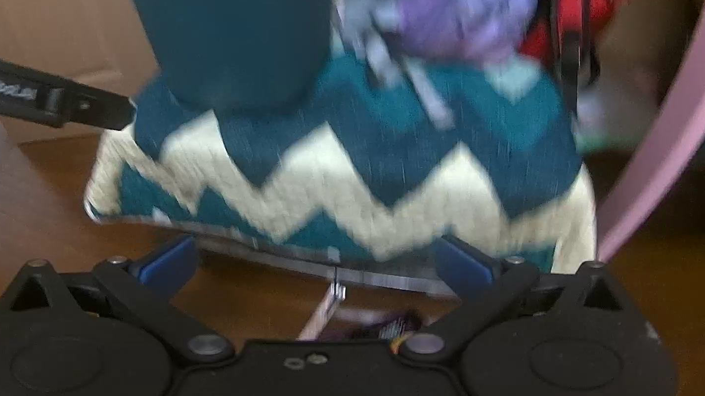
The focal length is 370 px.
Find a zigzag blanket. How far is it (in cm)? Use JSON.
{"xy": [349, 176], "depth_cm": 37.6}
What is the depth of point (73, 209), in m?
0.846
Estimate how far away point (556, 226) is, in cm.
35.2
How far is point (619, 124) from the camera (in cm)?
51.4
